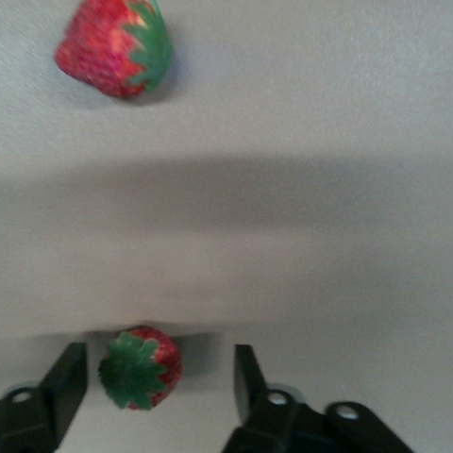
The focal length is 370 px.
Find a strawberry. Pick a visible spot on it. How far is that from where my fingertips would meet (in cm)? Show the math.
Where the fingertips would meet: at (163, 361), depth ≈ 16.4 cm
Strawberry: at (114, 47), depth ≈ 10.9 cm
Forward = object depth - fingertip depth = 10.9 - 16.4 = -5.5 cm
Right of the fingertips ≈ -1.1 cm
Down from the fingertips ≈ -11.4 cm
Straight-line distance = √(forward² + right² + down²) = √((-5.5)² + (-1.1)² + (-11.4)²) = 12.7 cm
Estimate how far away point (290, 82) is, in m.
0.139
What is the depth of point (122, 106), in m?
0.138
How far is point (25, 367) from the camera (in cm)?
16.4
